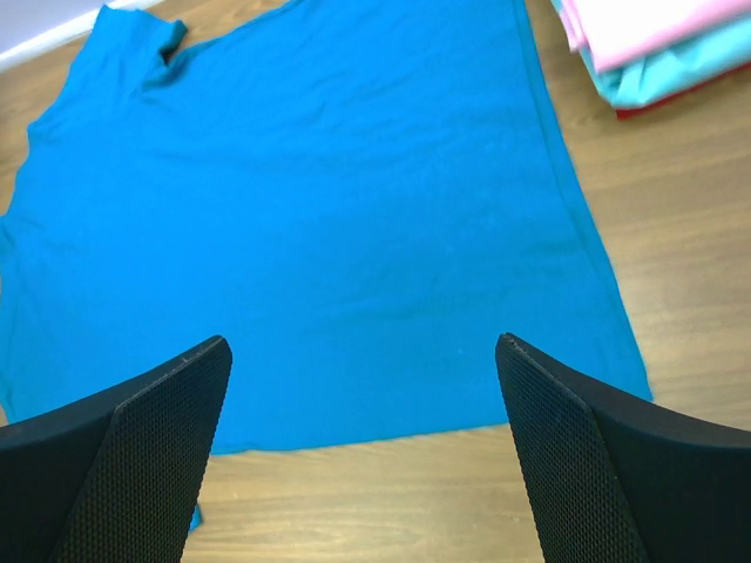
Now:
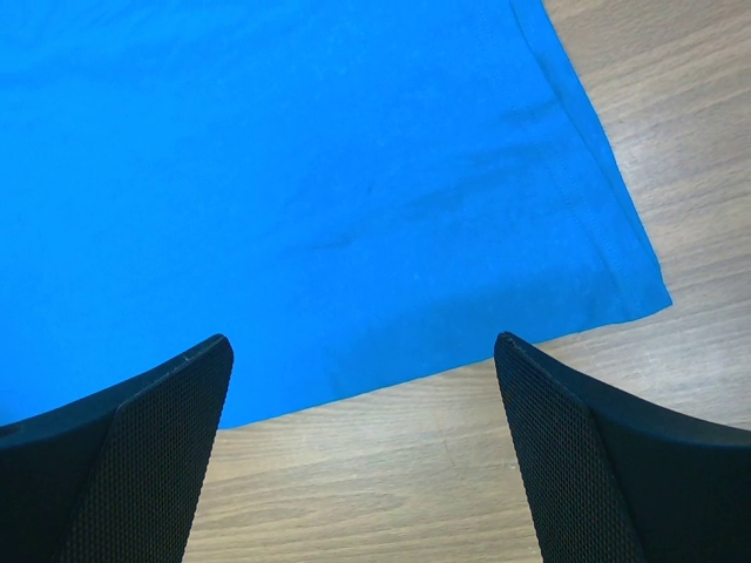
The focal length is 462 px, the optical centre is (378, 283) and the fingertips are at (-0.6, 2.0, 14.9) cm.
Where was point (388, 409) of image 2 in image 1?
[419, 456]
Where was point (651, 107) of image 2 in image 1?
[646, 258]
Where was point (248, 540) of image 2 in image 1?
[273, 557]
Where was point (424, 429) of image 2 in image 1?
[446, 476]
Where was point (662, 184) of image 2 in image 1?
[650, 312]
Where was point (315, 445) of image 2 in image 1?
[351, 478]
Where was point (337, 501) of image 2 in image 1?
[362, 531]
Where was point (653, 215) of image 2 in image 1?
[643, 333]
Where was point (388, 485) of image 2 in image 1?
[409, 521]
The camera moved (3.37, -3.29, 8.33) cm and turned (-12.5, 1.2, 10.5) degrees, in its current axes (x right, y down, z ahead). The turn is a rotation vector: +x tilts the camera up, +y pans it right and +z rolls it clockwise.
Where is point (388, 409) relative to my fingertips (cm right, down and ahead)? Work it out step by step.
Same point in image 1: (419, 456)
Lens distortion: small
With the camera's turn undone = (419, 456) rotated by (12.5, -1.2, -10.5) degrees = (428, 340)
Parallax in y = 340 - 409 = -69 px
Pixels from centre = 340 - 283 = 57 px
Depth = (focal length · move down - pixels from centre · move ahead) / parallax = (462 · (-3.29) - 57 · 8.33) / (-69) = (-1519.98 - 474.81) / (-69) = -1994.79 / (-69) = 28.9 cm
Right of the camera = (x - centre x) · depth / focal length = (388 - 378) · 28.9 / 462 = 0.6 cm
Down from the camera = (y - centre y) · depth / focal length = (409 - 283) · 28.9 / 462 = 7.9 cm
Offset = (right, down, depth) - fingertips = (0.6, 7.9, 28.9) - (-0.6, 2.0, 14.9) = (1.2, 5.9, 14.0) cm
Between the fingers? no
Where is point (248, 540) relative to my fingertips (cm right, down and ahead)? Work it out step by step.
Same point in image 1: (273, 557)
Lens distortion: small
With the camera's turn undone = (273, 557) rotated by (12.5, -1.2, -10.5) degrees = (312, 449)
Parallax in y = 449 - 540 = -91 px
Pixels from centre = 449 - 283 = 166 px
Depth = (focal length · move down - pixels from centre · move ahead) / parallax = (462 · (-3.29) - 166 · 8.33) / (-91) = (-1519.98 - 1382.78) / (-91) = -2902.76 / (-91) = 31.9 cm
Right of the camera ≈ -9.1 cm
Down from the camera ≈ 17.9 cm
Offset = (right, down, depth) - fingertips = (-9.1, 17.9, 31.9) - (-0.6, 2.0, 14.9) = (-8.5, 15.9, 17.0) cm
Between the fingers? no
